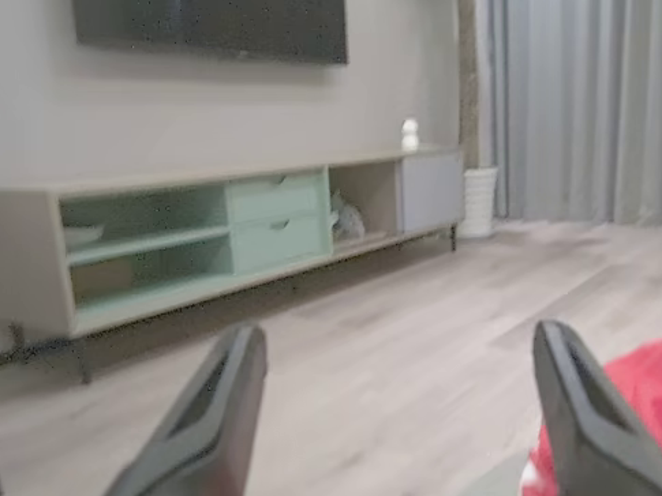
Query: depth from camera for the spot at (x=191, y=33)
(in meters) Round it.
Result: 2.27 m.
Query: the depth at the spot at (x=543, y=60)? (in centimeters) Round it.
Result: 390 cm.
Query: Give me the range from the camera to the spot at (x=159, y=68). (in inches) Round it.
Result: 90 in.
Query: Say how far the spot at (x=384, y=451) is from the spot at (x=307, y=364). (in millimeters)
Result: 559 mm.
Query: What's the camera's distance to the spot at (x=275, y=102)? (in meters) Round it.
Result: 2.71 m.
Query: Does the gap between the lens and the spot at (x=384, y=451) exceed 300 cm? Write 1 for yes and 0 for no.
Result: 0
